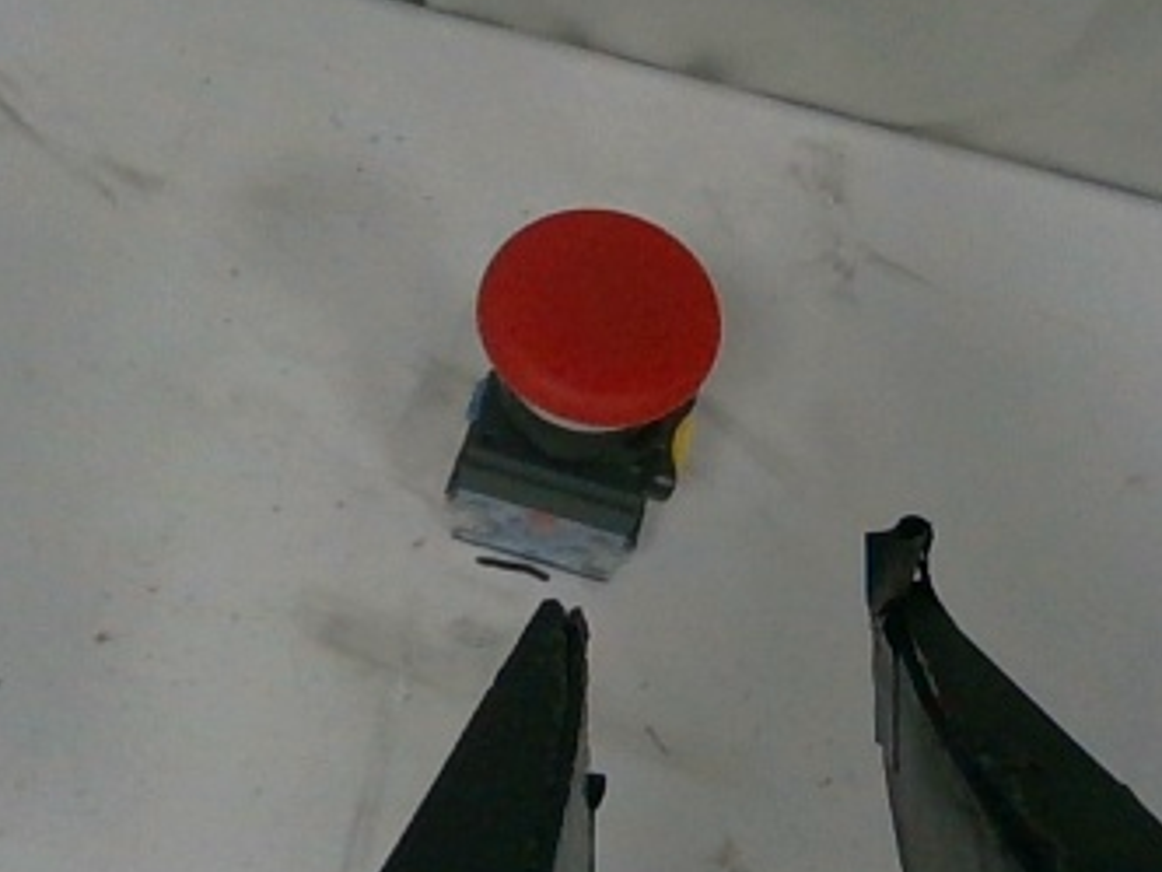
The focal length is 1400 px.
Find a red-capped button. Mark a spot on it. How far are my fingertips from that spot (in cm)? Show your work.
Where the fingertips would meet: at (664, 624), depth ~ 10.0 cm
Red-capped button: at (596, 309), depth ~ 21.4 cm
Forward = object depth - fingertip depth = 21.4 - 10.0 = 11.4 cm
Right of the fingertips ~ -0.1 cm
Down from the fingertips ~ -2.3 cm
Total distance = sqrt(forward**2 + right**2 + down**2) = sqrt(11.4**2 + (-0.1)**2 + (-2.3)**2) = 11.6 cm
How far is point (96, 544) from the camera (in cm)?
26.3
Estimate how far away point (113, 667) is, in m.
0.251
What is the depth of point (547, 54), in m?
0.336
